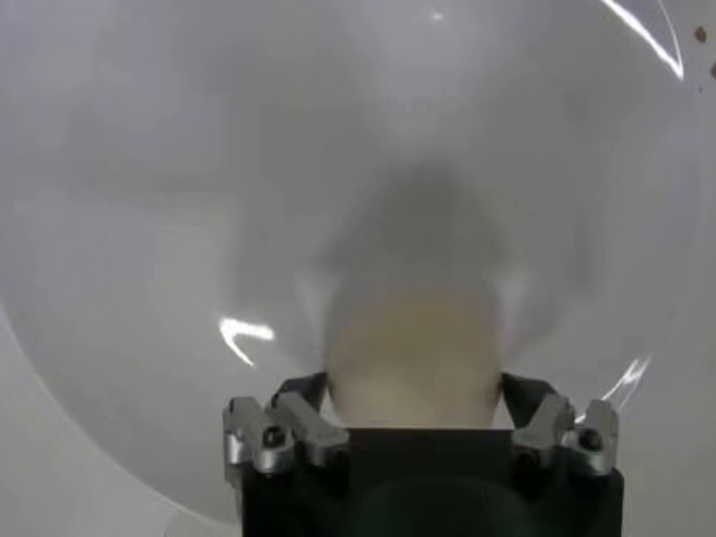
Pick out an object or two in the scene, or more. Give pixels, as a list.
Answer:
- bun (410, 350)

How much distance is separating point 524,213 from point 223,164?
0.149 meters

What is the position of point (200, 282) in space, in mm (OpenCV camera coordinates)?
(-75, 7, 236)

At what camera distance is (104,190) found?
0.226 meters

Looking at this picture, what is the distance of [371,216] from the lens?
0.768 feet

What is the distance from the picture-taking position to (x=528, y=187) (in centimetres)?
23.4

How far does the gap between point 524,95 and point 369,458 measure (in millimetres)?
183

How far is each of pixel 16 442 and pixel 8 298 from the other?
0.236 feet

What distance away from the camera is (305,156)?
0.756 ft

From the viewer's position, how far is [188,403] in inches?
9.41

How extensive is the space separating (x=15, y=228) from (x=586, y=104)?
0.904ft

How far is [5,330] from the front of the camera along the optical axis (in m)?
0.238

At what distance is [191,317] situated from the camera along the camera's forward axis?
9.33 inches

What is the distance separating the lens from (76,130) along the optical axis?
217 millimetres

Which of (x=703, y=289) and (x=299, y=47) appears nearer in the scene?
(x=299, y=47)

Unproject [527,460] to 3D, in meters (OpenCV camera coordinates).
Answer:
(0.053, 0.060, 0.144)
